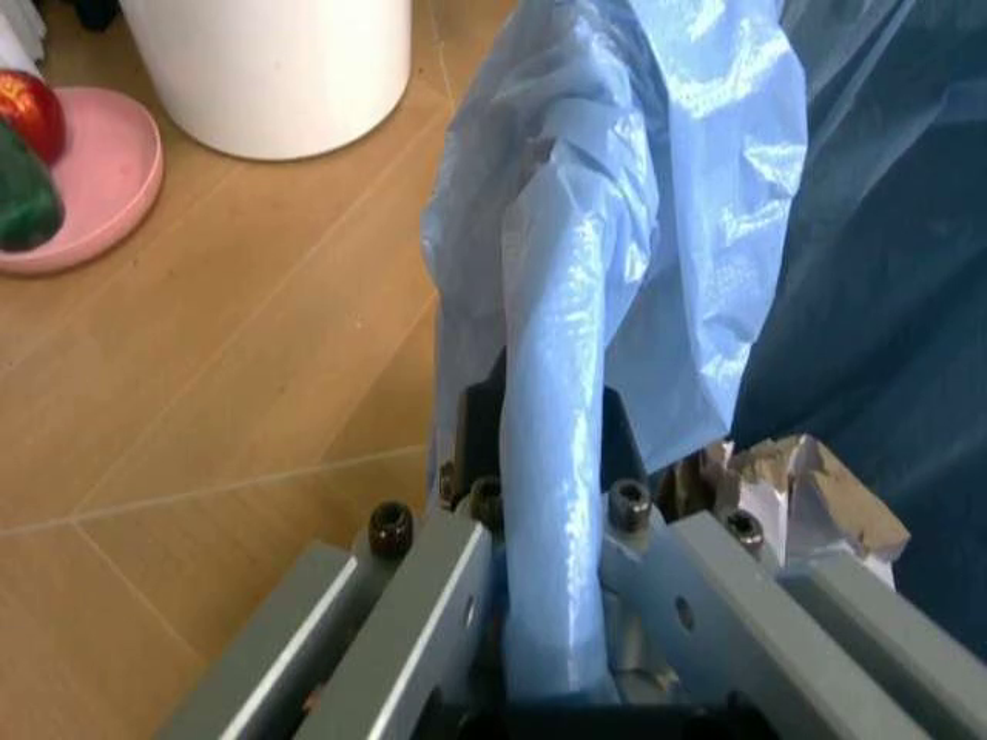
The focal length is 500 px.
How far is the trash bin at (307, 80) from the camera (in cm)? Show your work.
Actual size ≈ 29.5 cm
Edge pixels: (153, 80), (406, 80)
Size in pixels = 406 − 153 = 253 px
Depth = focal length × actual size ÷ size in pixels = 500 × 29.5 ÷ 253 = 58.3 cm
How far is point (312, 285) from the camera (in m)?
0.54
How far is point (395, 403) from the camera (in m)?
0.49
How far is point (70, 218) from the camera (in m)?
0.53
